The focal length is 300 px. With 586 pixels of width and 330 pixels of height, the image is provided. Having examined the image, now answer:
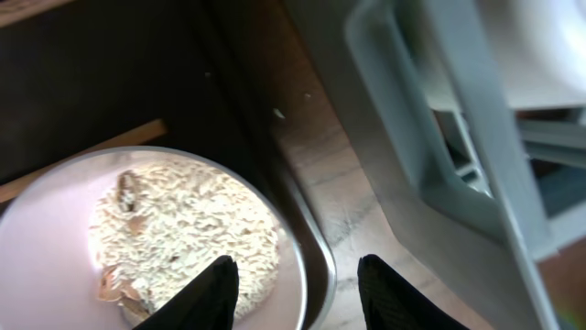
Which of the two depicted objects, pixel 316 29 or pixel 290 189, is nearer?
pixel 316 29

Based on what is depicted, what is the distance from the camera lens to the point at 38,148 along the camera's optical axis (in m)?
0.148

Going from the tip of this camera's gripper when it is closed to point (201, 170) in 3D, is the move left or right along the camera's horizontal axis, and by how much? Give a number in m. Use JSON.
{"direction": "left", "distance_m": 0.044}

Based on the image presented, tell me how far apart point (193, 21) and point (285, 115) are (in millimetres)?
62

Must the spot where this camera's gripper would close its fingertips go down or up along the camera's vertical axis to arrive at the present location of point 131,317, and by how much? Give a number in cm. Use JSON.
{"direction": "down", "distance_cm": 4.7}

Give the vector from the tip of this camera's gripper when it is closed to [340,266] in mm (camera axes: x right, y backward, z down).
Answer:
(27, -77, 25)

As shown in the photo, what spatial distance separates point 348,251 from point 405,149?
9.2cm

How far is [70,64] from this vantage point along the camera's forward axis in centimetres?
14.2

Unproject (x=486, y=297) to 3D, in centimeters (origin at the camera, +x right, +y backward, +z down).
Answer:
(6.0, -9.3, 4.2)

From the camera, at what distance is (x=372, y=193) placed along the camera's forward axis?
16.5 cm

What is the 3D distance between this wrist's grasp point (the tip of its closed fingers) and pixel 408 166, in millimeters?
51

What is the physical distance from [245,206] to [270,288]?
0.148 feet

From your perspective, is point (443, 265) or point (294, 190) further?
point (294, 190)

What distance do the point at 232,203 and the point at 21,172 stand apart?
0.360 ft

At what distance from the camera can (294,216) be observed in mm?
162

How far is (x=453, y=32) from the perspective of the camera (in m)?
0.062

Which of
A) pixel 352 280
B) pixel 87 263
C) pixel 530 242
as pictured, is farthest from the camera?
pixel 352 280

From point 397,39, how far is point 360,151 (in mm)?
69

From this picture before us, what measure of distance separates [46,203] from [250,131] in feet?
0.307

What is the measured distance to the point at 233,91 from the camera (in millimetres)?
148

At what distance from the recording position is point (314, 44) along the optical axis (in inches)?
5.43

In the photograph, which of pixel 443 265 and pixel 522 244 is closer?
pixel 522 244

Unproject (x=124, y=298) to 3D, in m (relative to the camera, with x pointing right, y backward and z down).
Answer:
(-0.089, -0.153, 0.069)

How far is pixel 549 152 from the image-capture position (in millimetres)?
146

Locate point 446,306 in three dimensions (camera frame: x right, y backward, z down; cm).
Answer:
(9.5, -18.5, 8.8)

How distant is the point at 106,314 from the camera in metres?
0.152

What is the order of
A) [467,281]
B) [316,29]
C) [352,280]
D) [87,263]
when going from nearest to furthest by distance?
[467,281] → [316,29] → [87,263] → [352,280]
